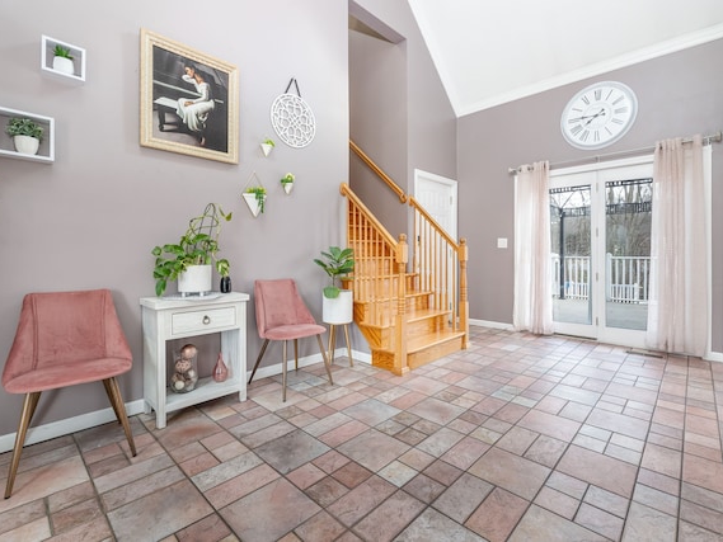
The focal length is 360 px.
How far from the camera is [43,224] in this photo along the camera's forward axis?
2.14m

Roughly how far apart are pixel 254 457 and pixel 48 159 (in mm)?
2002

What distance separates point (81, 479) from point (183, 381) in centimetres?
78

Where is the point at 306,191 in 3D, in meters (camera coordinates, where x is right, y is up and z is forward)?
(-0.51, 0.76, 3.41)

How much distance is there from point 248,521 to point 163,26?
3.04 meters

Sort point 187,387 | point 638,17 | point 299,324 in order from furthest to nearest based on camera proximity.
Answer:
point 638,17 > point 299,324 > point 187,387

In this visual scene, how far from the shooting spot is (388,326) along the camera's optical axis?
130 inches

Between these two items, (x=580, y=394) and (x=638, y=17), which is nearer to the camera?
(x=580, y=394)

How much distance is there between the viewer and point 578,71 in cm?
421

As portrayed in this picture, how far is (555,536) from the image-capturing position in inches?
51.7

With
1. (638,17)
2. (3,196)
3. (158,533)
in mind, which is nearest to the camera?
(158,533)

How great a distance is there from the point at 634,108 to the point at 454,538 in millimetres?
4630

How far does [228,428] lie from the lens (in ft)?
7.33

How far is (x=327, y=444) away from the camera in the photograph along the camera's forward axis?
2.00 meters

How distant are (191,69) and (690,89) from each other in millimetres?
4679

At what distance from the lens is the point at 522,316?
185 inches

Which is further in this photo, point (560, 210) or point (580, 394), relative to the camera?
point (560, 210)

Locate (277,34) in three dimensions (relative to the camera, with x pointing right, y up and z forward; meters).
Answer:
(-0.73, 2.07, 3.17)

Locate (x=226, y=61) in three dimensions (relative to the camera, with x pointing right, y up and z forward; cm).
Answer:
(-104, 163, 284)

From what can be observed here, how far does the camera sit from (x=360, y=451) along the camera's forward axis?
1929mm

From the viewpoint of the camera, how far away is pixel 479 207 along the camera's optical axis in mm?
5154

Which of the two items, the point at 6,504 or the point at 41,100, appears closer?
the point at 6,504

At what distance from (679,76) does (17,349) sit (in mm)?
5842
